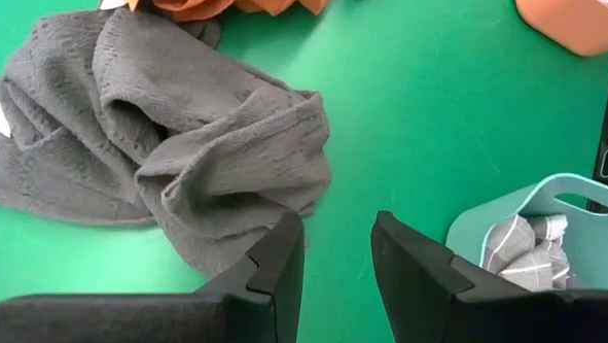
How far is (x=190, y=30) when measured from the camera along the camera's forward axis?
33.5 centimetres

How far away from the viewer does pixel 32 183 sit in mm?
276

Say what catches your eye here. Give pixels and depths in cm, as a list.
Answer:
- dark grey towel [179,137]: 24.8 cm

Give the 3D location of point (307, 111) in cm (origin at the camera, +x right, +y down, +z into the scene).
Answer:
(0.2, -4.5, 25.5)

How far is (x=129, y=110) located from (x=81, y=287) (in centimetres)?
15.8

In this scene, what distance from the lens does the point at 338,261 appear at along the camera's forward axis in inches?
13.09

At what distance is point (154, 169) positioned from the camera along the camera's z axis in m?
0.232

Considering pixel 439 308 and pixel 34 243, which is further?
pixel 34 243

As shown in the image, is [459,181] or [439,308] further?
[459,181]

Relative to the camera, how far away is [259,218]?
285 millimetres

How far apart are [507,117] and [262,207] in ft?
1.102

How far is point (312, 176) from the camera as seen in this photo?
10.73 inches

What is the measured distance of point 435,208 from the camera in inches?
14.51

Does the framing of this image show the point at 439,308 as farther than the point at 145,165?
No

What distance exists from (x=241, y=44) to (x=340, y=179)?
17.8cm

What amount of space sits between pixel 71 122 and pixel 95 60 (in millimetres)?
56

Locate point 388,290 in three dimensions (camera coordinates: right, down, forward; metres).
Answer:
(0.023, 0.032, 0.089)

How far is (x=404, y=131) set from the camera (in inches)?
14.94
